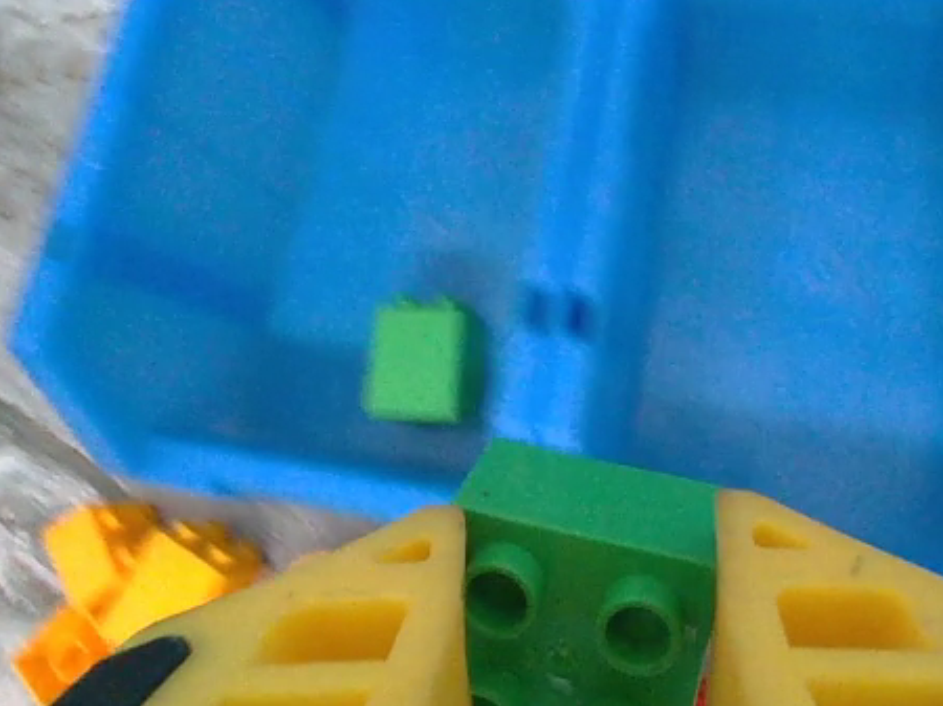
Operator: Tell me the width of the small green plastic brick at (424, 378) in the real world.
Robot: roughly 40 mm
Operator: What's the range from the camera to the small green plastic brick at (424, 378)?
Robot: roughly 283 mm
